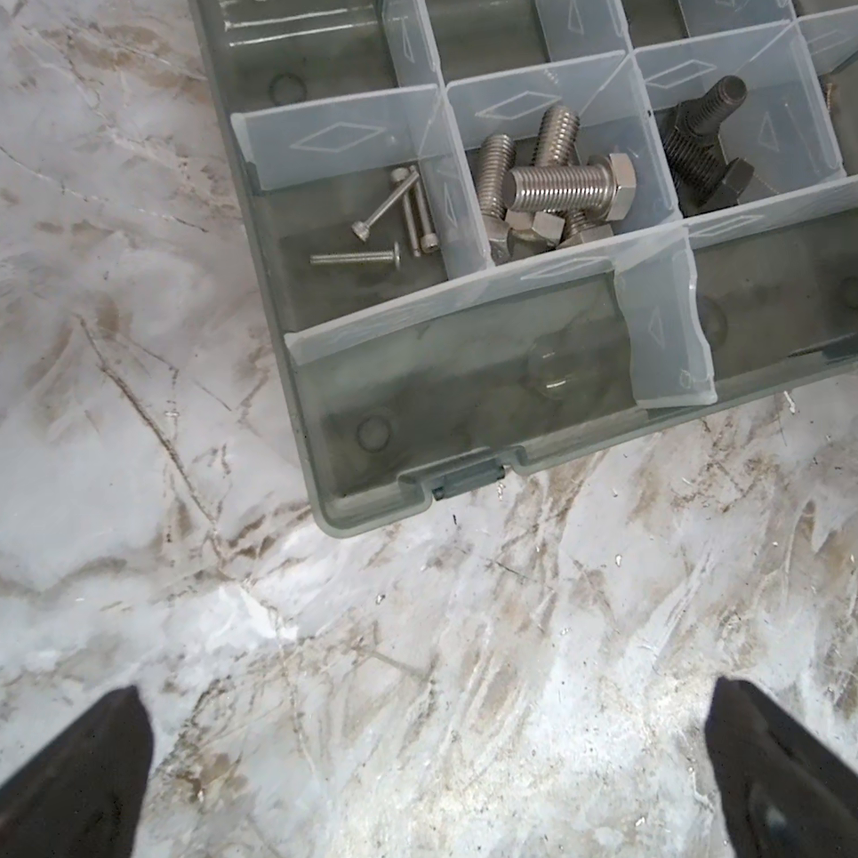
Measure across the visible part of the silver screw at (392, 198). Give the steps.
Actual size: about 3.5 cm
Edges: (356, 235), (418, 173)
Size in the image = sqrt((418 - 356)^2 + (235 - 173)^2) = 88 px
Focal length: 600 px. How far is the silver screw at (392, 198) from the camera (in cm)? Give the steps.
Distance from the camera = focal length * actual size / size in the image = 600 * 3.5 / 88 = 23.9 cm
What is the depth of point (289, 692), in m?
0.23
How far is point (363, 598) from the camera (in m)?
0.24
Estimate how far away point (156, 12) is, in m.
0.25
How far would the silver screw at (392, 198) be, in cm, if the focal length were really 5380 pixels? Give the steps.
Distance from the camera = focal length * actual size / size in the image = 5380 * 3.5 / 88 = 214.0 cm
